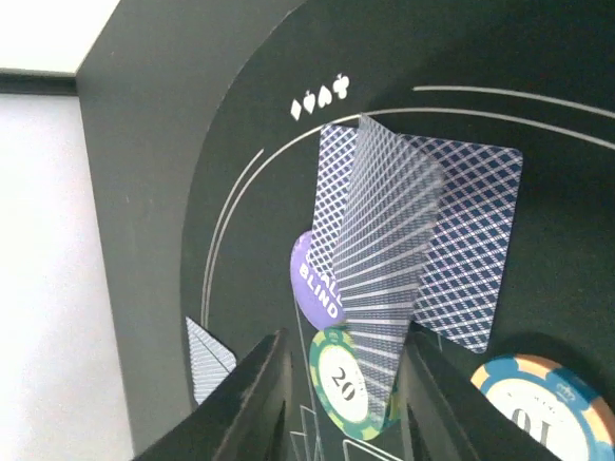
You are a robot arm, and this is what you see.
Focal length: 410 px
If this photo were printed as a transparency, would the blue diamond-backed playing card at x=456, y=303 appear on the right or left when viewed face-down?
left
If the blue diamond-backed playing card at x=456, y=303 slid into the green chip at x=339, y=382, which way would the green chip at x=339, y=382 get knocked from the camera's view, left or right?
left
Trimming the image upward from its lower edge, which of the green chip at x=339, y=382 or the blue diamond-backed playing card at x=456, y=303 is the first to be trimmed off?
the green chip
